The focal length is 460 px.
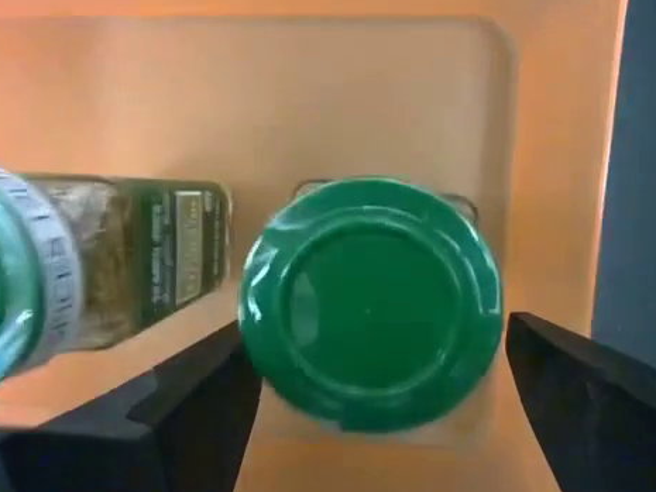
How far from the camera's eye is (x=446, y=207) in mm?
71

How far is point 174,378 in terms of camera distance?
2.82 inches

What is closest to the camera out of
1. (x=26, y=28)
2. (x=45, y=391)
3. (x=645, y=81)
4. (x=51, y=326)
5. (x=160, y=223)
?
(x=51, y=326)

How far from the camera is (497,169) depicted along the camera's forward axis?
0.555 feet

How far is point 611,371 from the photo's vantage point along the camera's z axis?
0.235 ft

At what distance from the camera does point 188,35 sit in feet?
0.584

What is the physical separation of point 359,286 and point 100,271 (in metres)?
0.060

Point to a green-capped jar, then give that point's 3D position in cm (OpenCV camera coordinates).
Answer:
[371, 320], at (0.7, 1.2, 7.4)

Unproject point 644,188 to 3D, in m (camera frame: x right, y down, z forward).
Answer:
(0.117, -0.021, 0.164)

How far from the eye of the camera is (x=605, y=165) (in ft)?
0.538

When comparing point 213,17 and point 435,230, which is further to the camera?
point 213,17

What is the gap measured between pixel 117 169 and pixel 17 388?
11.0 cm

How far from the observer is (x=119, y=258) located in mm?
107

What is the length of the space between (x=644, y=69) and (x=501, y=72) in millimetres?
51

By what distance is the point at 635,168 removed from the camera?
6.43 inches

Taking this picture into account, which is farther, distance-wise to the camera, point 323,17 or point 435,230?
point 323,17

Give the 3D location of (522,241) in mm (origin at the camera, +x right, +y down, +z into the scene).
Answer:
(74, -2, 171)

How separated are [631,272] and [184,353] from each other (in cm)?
16.5
